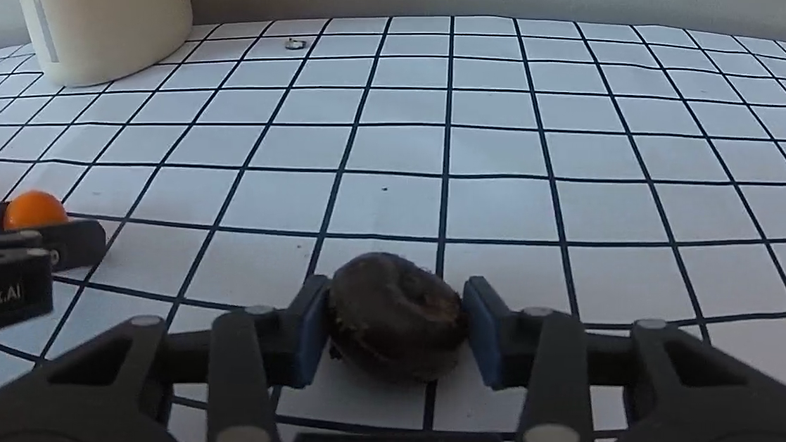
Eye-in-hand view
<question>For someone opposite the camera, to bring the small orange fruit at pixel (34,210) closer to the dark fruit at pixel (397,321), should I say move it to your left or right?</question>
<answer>Left.</answer>
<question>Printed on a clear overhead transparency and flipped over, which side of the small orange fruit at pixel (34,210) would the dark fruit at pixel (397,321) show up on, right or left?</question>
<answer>Left.</answer>
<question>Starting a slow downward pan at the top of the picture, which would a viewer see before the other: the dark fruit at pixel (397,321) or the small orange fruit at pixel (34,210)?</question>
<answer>The small orange fruit.</answer>
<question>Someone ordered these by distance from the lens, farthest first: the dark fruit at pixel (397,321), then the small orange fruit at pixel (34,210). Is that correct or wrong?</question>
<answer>Wrong.</answer>
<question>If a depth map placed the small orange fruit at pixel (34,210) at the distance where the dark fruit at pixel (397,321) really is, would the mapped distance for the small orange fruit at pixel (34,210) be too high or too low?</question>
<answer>Too low.</answer>
